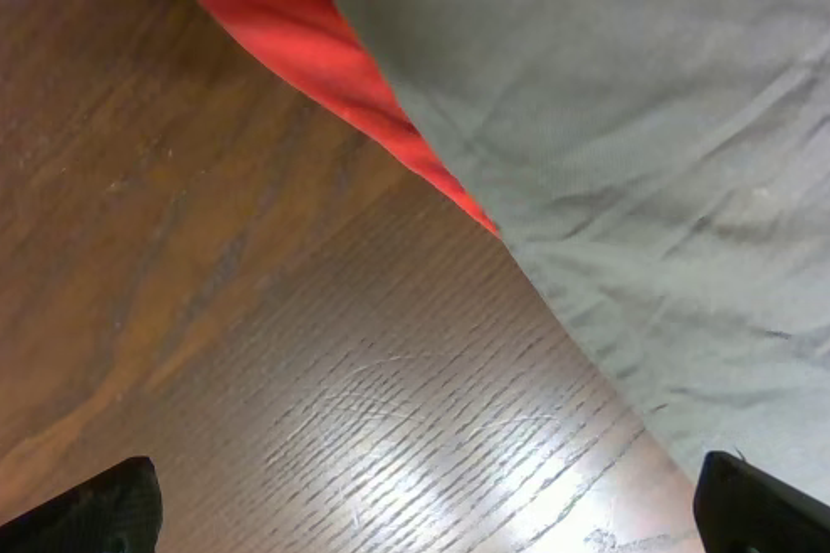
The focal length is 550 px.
| approach-axis distance from the fingertips to the red garment at x=296, y=34 | 131 millimeters |
| lateral move to align with the khaki-grey garment at x=703, y=148 | 99 millimeters to the right |
| fingertip-to-red garment at x=296, y=34 lateral offset | 43 millimeters to the left |
| the khaki-grey garment at x=703, y=148 depth estimate | 193 millimeters |
| gripper line to the khaki-grey garment at x=703, y=148, vertical (wrist cam) | 40 millimeters up |
